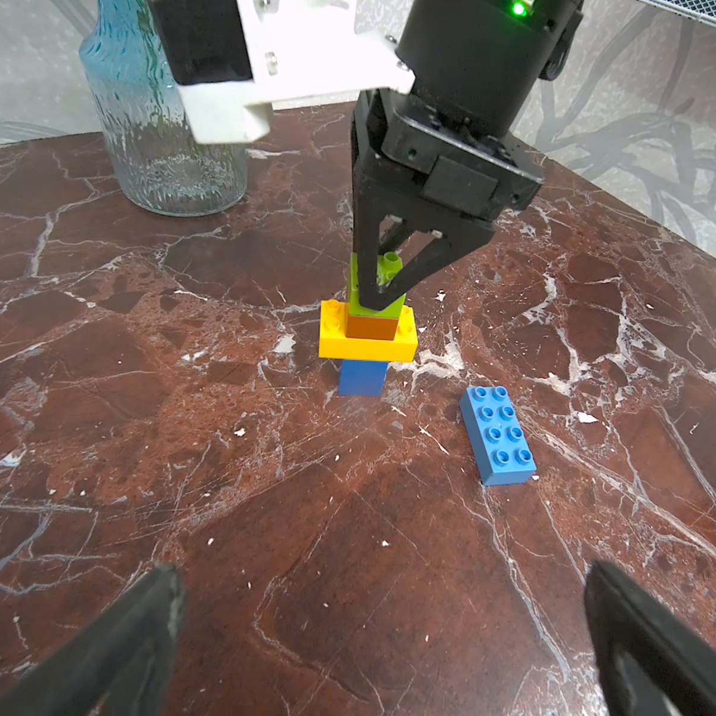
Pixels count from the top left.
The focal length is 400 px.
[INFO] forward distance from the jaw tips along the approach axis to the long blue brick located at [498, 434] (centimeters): 15.8
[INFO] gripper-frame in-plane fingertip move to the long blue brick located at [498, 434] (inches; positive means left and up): -3.1, -3.2
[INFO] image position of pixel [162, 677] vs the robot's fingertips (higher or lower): lower
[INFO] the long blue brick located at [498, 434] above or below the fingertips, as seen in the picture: above
